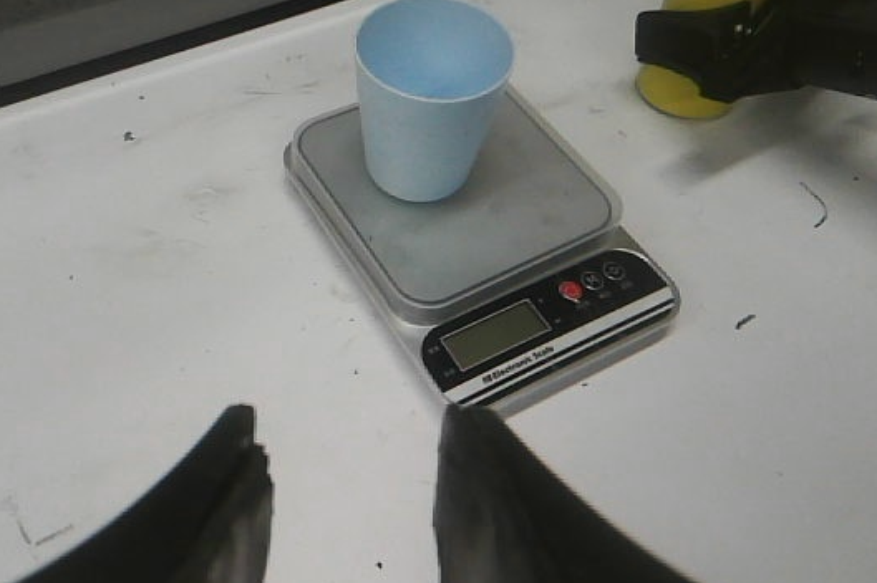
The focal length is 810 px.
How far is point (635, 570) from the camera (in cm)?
7.8
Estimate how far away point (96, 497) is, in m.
0.370
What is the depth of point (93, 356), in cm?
41.4
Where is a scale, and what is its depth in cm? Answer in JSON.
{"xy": [514, 289], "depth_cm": 42.1}
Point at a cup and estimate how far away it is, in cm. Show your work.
Position in the image: (433, 57)
Edges: (358, 99), (499, 99)
Apparent size = 499 - 358 = 141 px
Actual size: about 6.6 cm
Distance from the camera = focal length * actual size / apparent size = 810 * 6.6 / 141 = 37.9 cm
